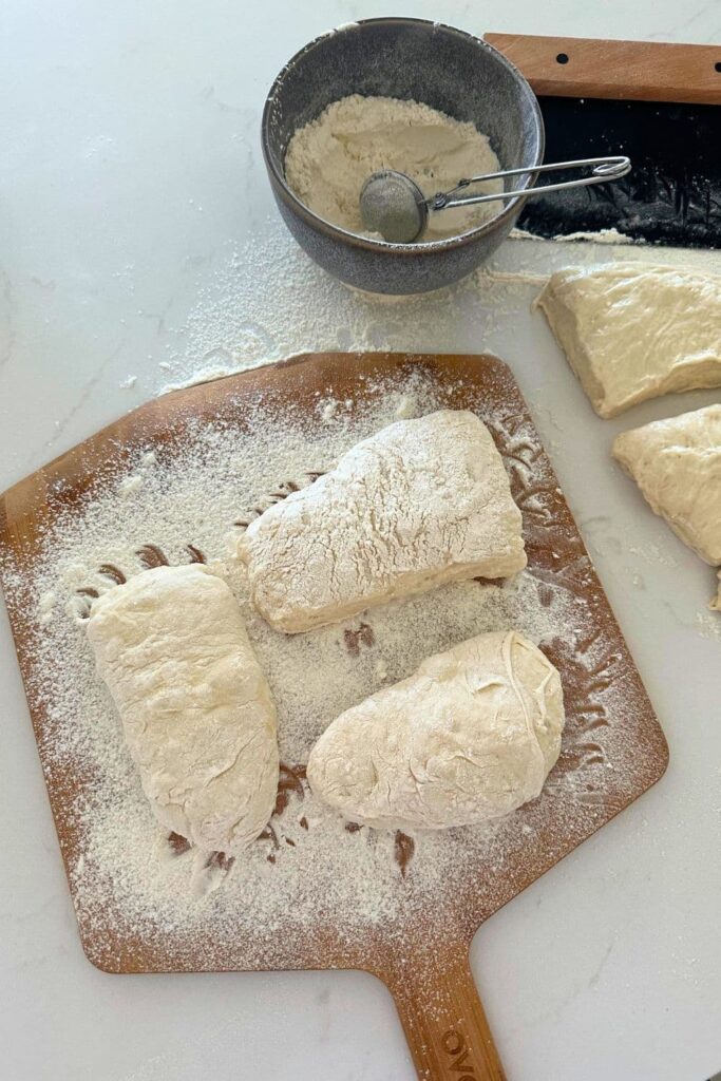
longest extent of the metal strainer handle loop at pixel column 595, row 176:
108 millimetres.
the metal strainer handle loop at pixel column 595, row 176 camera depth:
653 millimetres.
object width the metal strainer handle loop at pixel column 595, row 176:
14 millimetres.
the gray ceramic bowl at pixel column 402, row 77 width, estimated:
150 millimetres.
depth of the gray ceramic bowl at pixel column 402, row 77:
676 millimetres.
